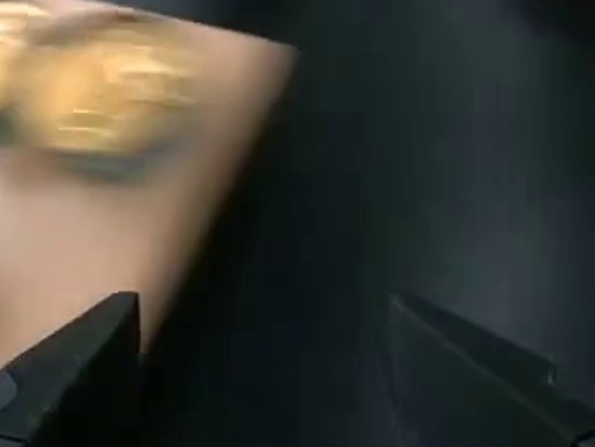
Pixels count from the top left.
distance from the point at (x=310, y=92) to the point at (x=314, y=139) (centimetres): 3
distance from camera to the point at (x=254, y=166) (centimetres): 34
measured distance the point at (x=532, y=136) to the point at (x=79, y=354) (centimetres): 30
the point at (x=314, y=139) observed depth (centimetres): 34
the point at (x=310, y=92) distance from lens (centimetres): 36
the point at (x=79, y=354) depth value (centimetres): 7
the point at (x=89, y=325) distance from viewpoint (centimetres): 8
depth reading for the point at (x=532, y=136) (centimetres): 33
